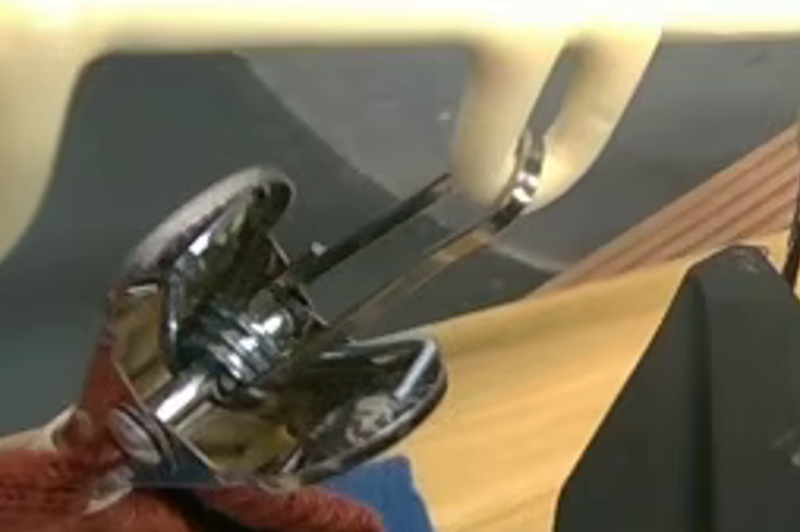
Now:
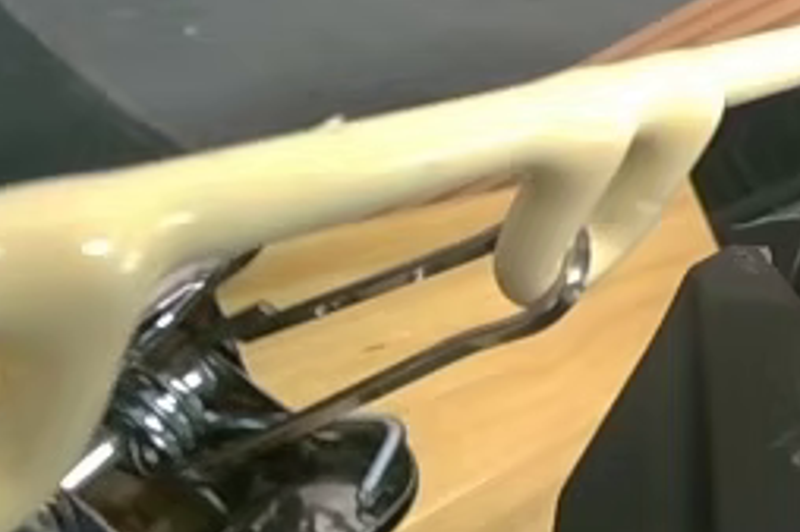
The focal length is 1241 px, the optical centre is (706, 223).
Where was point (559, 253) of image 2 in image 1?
moved
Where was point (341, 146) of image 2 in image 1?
moved
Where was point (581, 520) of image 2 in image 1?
on the gripper
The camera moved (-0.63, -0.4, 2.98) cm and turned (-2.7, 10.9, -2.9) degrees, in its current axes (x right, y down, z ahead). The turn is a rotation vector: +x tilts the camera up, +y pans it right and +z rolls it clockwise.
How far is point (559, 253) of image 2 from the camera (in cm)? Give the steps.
Same point in image 1: it moved, so can't triangulate
Depth ≈ 8.3 cm
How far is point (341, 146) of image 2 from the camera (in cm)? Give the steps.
Same point in image 1: it moved, so can't triangulate
Depth ≈ 6.8 cm
